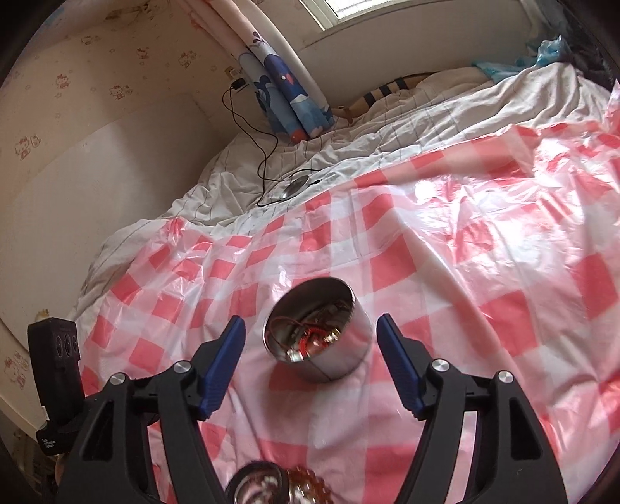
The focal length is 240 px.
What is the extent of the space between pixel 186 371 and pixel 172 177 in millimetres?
1037

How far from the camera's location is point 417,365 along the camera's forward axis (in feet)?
0.26

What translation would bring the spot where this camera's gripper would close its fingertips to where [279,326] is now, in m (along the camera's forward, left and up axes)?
(0.120, 0.035, -0.034)

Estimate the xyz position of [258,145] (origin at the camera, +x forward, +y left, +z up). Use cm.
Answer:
(81.3, 20.0, 43.6)

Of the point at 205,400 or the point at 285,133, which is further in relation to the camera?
the point at 285,133

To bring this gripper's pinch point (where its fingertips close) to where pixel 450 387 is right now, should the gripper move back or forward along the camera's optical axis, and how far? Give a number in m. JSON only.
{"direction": "back", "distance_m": 0.067}

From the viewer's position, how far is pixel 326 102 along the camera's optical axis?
0.77 m

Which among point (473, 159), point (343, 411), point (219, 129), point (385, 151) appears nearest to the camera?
point (343, 411)

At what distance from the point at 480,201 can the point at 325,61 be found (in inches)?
35.59

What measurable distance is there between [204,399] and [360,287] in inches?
9.13

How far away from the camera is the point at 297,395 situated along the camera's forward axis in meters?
0.21

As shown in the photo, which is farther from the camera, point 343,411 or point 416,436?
point 343,411

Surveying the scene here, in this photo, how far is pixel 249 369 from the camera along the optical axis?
25.8 cm

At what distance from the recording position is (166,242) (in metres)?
0.47

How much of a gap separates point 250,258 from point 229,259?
0.270 feet

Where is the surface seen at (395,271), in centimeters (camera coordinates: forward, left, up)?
(25.5, -9.4, -1.2)

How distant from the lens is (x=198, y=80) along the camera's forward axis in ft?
2.91

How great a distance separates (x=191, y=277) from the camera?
0.48 meters

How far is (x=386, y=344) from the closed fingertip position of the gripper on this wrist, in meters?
0.04

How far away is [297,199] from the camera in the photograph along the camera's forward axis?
0.56 meters

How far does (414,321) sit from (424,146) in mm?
452

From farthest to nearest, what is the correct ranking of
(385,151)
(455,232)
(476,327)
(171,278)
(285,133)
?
(285,133), (385,151), (171,278), (455,232), (476,327)

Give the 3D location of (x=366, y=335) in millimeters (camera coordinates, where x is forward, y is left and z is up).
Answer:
(210, -51, -70)

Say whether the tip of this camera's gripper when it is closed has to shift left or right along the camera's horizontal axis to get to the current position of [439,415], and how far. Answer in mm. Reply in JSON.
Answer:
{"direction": "right", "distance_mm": 37}

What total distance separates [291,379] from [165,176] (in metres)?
0.97

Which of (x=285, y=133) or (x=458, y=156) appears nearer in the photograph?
(x=458, y=156)

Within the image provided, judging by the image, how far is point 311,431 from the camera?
0.17 metres
